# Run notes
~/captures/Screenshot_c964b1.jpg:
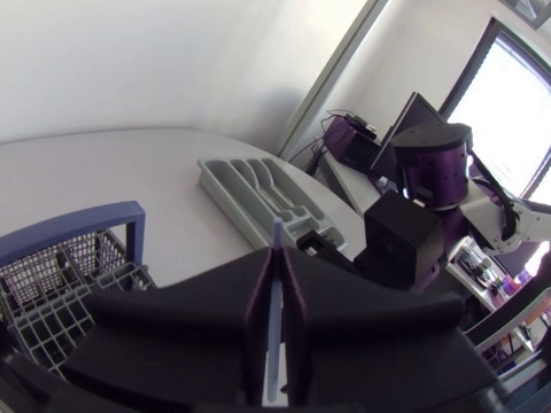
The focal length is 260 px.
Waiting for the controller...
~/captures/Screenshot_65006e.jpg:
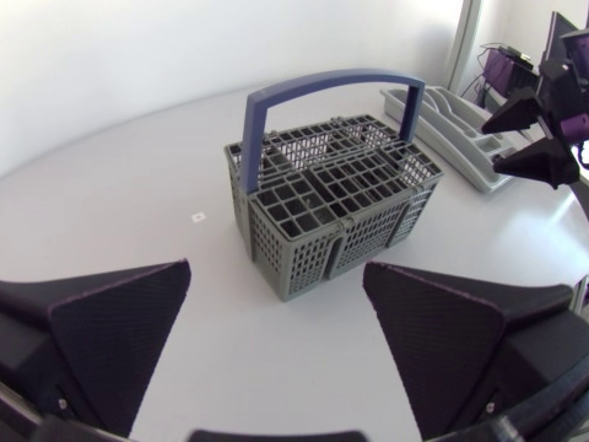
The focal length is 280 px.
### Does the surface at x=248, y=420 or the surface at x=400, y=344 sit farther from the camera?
The surface at x=248, y=420

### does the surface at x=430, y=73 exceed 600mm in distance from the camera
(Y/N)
Y

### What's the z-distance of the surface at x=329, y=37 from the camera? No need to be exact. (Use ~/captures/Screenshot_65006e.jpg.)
709mm

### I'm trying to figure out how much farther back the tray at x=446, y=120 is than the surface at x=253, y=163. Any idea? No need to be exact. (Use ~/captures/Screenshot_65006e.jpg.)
324mm

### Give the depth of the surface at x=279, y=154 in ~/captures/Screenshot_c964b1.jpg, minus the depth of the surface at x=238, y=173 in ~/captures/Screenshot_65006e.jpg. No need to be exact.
770mm

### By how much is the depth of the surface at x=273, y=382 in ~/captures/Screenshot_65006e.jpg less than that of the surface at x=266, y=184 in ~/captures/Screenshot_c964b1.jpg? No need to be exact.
490mm

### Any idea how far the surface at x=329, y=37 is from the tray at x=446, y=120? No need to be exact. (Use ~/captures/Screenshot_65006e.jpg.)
438mm

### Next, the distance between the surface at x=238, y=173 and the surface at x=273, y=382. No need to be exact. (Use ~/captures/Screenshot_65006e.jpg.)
213mm

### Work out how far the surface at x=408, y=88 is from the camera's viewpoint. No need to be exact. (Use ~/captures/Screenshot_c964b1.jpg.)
1822mm

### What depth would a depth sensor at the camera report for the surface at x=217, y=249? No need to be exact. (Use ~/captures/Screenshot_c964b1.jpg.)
491mm

